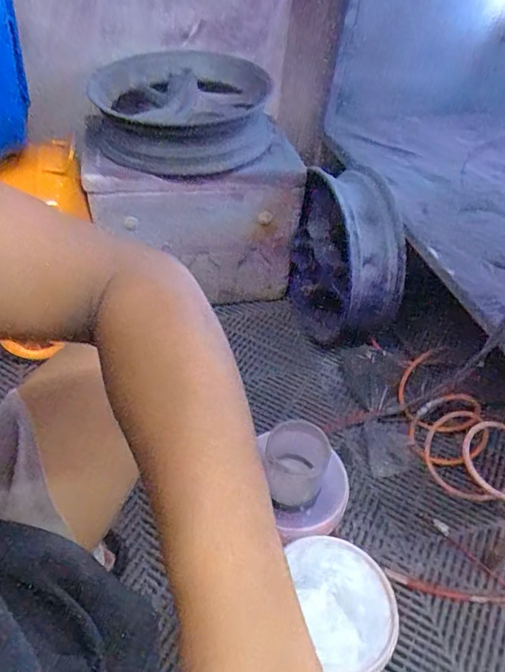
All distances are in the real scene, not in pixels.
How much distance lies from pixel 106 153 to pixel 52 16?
0.294m

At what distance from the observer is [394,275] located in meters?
0.927

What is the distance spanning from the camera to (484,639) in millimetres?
708

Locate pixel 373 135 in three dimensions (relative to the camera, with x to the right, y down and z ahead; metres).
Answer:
(0.280, -0.465, 1.187)

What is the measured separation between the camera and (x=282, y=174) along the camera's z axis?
3.369 feet

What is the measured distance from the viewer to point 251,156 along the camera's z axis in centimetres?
101.2

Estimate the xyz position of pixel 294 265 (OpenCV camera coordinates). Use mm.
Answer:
(92, -155, 1126)

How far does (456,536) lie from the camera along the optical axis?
2.669 ft

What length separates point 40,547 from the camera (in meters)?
0.441

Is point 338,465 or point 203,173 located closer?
point 338,465

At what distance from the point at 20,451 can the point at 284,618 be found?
13.42 inches

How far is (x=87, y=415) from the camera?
49.8cm

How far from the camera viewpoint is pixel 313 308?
111.6 cm

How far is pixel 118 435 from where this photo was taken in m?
0.501

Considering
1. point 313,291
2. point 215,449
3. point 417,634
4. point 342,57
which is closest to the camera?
point 215,449

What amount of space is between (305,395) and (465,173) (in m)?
0.565

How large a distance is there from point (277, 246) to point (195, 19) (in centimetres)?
52.7

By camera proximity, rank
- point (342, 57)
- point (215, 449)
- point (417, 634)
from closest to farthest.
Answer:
1. point (215, 449)
2. point (417, 634)
3. point (342, 57)

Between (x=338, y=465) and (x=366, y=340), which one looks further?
(x=366, y=340)

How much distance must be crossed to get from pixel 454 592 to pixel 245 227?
754 mm

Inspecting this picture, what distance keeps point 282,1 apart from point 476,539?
1.142 meters

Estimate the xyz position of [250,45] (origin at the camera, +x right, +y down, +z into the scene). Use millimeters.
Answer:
(-5, -660, 1165)
